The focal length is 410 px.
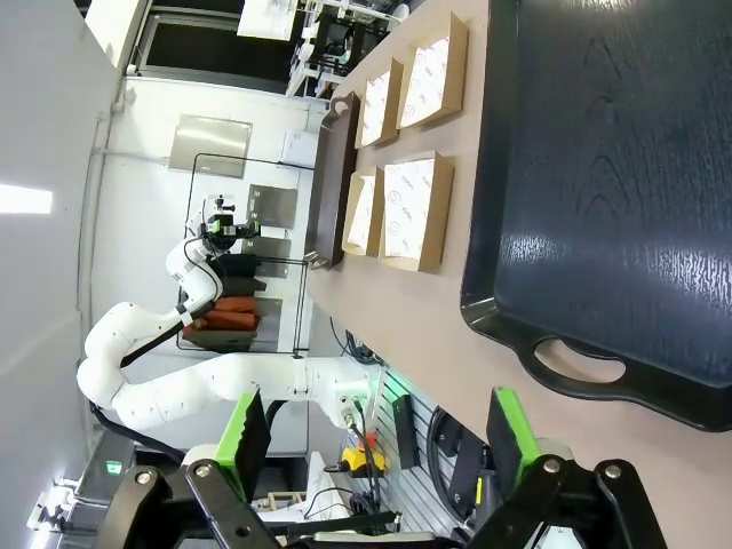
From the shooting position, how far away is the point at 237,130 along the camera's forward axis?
148.90 inches

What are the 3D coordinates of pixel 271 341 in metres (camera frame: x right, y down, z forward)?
(-1.014, 0.619, 4.313)

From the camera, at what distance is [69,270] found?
2907mm

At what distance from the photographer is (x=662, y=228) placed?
218 mm

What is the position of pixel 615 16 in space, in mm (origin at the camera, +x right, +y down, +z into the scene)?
(198, -212, 237)

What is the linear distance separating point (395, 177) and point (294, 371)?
1.863ft

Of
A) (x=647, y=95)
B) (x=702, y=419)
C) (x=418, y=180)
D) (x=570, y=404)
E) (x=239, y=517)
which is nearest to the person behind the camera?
(x=239, y=517)

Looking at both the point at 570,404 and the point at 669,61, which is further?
the point at 570,404

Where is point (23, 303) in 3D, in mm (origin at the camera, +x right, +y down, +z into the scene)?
(-2342, 138, 2129)

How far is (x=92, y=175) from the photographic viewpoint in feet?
10.214

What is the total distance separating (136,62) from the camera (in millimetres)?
3265

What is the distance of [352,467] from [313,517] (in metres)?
0.298

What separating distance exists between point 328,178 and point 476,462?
740mm

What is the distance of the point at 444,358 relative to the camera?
46.4cm

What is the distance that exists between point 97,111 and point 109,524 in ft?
13.143

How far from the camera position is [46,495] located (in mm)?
2240

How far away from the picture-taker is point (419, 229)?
1.682ft

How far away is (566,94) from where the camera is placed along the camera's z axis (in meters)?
0.298

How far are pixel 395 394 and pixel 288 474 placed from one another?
13.906 feet

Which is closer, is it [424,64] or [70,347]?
[424,64]

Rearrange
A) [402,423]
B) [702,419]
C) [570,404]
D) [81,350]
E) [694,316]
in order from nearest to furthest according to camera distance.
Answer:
1. [702,419]
2. [694,316]
3. [570,404]
4. [402,423]
5. [81,350]

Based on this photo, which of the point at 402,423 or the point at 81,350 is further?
the point at 81,350

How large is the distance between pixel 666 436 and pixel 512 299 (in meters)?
0.185
